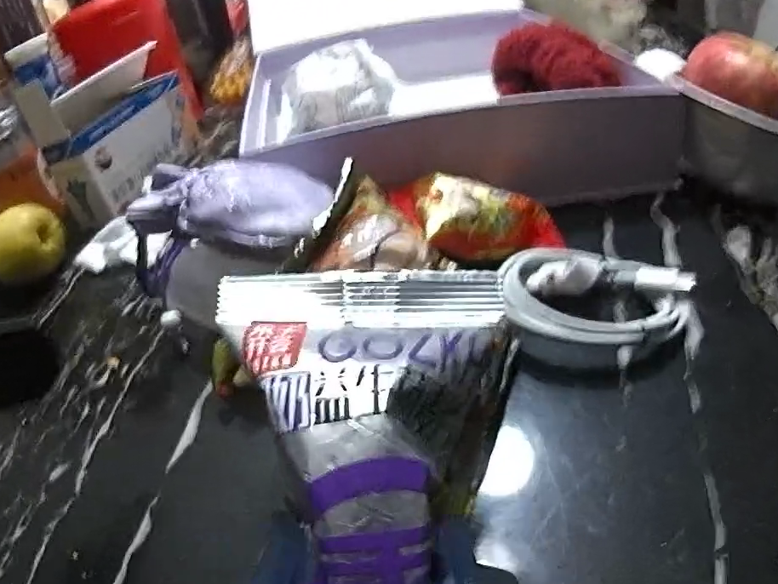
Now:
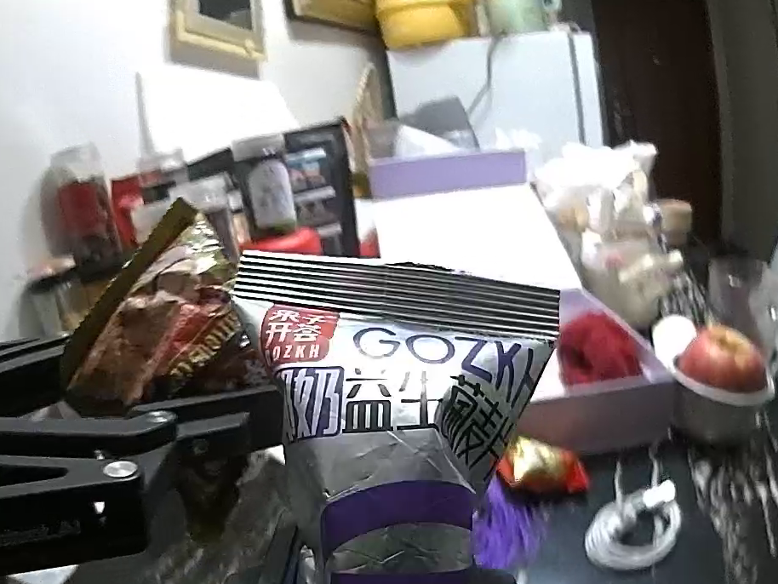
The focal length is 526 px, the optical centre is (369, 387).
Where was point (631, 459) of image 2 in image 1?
[624, 215]
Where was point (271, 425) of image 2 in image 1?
moved
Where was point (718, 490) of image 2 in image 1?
[768, 273]
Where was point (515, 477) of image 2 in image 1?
[429, 229]
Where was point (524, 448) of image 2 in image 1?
[444, 189]
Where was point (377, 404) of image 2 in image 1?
moved
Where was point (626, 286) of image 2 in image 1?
[584, 5]
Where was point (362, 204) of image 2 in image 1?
out of view
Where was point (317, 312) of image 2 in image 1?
moved
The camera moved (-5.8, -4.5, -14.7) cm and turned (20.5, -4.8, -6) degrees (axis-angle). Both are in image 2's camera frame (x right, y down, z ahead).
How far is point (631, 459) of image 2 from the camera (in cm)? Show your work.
In image 1: (624, 215)
Lens distortion: too large to triangulate
Depth by eye ~ 37.4 cm
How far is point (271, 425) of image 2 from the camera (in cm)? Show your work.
In image 1: it moved, so can't triangulate
Depth by eye ~ 14.7 cm
